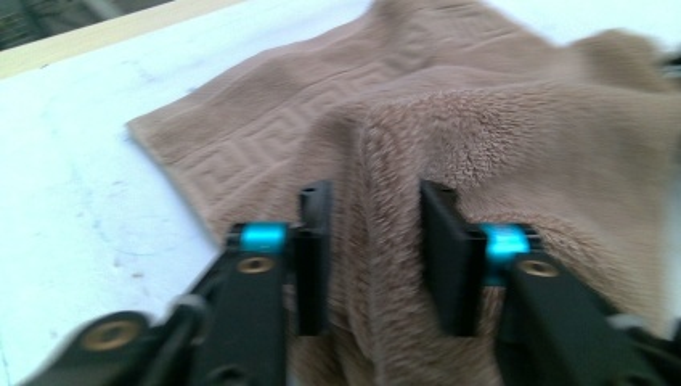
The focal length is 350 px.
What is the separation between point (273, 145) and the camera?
22.8 centimetres

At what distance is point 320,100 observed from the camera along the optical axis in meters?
0.252

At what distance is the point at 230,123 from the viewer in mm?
239

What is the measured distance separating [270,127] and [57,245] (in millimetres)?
137

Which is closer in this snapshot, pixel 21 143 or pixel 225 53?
pixel 21 143

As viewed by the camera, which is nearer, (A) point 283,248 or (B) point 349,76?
(A) point 283,248

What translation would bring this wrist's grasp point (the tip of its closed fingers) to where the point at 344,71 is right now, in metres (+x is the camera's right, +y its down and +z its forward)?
(-0.007, -0.103, 0.160)

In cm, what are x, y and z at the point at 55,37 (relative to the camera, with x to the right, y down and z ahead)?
(-24.0, -13.0, 29.1)

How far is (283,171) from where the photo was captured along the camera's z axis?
21.1cm

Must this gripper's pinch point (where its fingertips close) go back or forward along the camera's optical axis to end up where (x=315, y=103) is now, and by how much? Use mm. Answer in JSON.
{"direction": "forward", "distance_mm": 137}

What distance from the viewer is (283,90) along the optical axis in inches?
10.20

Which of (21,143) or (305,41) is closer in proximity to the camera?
(21,143)

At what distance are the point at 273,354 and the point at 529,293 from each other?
47mm

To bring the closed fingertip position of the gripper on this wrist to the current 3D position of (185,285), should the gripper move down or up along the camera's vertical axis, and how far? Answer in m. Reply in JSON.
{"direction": "down", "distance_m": 0.039}

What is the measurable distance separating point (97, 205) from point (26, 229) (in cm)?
3.6

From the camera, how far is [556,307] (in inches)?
2.38

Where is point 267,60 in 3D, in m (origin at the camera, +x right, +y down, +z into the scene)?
(-0.059, -0.106, 0.279)

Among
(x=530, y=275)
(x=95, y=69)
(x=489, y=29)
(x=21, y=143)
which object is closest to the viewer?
(x=530, y=275)

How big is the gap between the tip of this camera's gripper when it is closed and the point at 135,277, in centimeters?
13.5

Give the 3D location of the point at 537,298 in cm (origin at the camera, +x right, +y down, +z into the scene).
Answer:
(3.5, 1.9, 6.3)

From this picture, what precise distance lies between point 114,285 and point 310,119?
149mm

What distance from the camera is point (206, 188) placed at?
208mm

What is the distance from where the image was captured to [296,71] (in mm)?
270

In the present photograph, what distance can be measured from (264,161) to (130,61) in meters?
0.155

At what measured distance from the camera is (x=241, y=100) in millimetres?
252

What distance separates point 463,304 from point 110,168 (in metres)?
0.223

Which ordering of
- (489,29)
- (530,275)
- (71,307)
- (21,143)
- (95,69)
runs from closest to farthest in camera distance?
(530,275)
(71,307)
(21,143)
(95,69)
(489,29)
